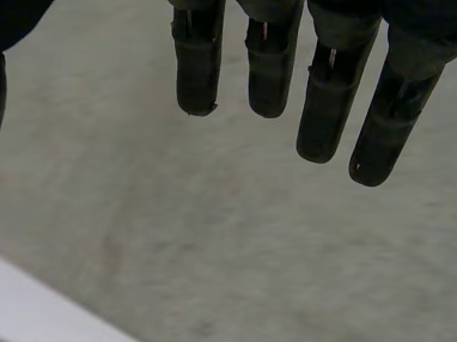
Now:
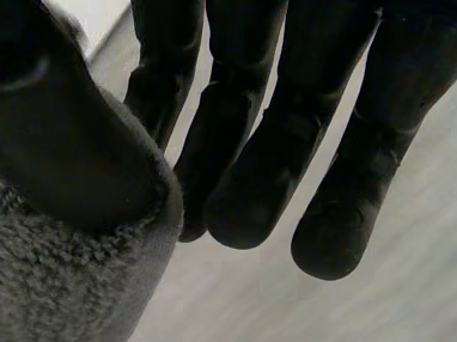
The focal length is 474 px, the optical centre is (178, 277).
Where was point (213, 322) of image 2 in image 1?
[96, 187]
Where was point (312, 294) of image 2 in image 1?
[178, 132]
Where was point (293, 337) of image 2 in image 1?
[171, 177]
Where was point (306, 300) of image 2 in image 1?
[174, 140]
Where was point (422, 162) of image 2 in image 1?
out of view
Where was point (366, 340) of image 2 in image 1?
[233, 159]
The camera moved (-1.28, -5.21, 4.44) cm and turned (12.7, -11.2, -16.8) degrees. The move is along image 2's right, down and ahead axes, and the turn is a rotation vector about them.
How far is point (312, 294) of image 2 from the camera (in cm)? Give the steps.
Match in image 1: (178, 132)
Lens distortion: small
With the camera's turn undone = (178, 132) rotated by (-12.7, 11.2, 16.8) degrees = (296, 257)
Disparity in y = 257 - 294 = -37 px
Pixels from centre = 257 - 277 = -20 px
Depth = (focal length * move down - pixels from centre * move ahead) / disparity = (474 * (-5.21) - (-20) * 4.44) / (-37) = (-2469.54 - (-88.8)) / (-37) = -2380.74 / (-37) = 64.3 cm
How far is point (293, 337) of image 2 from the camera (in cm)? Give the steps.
Match in image 1: (171, 177)
Lens distortion: small
With the camera's turn undone = (171, 177) rotated by (-12.7, 11.2, 16.8) degrees = (277, 297)
Disparity in y = 297 - 337 = -40 px
Pixels from centre = 297 - 277 = 20 px
Depth = (focal length * move down - pixels from centre * move ahead) / disparity = (474 * (-5.21) - 20 * 4.44) / (-40) = (-2469.54 - 88.8) / (-40) = -2558.34 / (-40) = 64.0 cm
